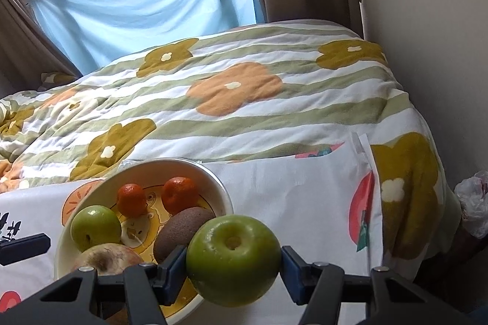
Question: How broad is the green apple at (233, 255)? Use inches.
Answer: 1.7 in.

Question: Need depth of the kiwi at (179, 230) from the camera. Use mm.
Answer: 231 mm.

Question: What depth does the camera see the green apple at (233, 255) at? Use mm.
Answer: 118 mm.

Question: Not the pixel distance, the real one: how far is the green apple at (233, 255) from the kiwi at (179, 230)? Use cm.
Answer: 12.2 cm.

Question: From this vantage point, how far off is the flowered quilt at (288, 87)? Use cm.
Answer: 72.7 cm.

